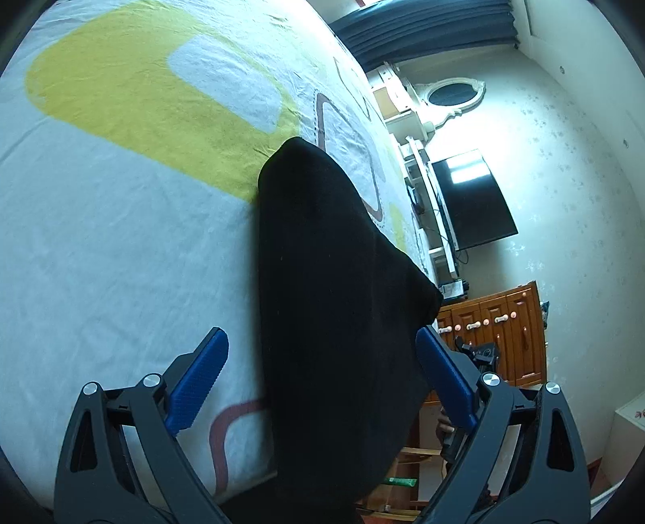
Q1. Relative to the point at (286, 467), how far back does the point at (252, 89) sit? Use a full sentence.
A1. Seen from the camera, the point at (252, 89) lies further off than the point at (286, 467) by about 9.1 centimeters.

Q2. i need the depth for the point at (188, 144)
Use a full sentence.
A2. The point at (188, 144) appears at a camera distance of 12.9 centimeters.

Q3. What's the depth to the point at (173, 149)? Use a full sentence.
A3. The point at (173, 149) lies at roughly 11.8 centimeters from the camera.

Q4. Which one is farther, camera-wise: the point at (290, 447) or the point at (248, 144)? Use a full sentence.
A4. Measured from the camera, the farther of the point at (290, 447) and the point at (248, 144) is the point at (248, 144).

Q5. Depth estimate for the point at (421, 80), please. Use a full sentence.
A5. From the look of it, the point at (421, 80) is 232.4 centimeters from the camera.

Q6. How far are the point at (188, 144) and the point at (248, 144) from each other? Use a full sentence.
A6. The actual distance between the point at (188, 144) and the point at (248, 144) is close to 6.1 centimeters.

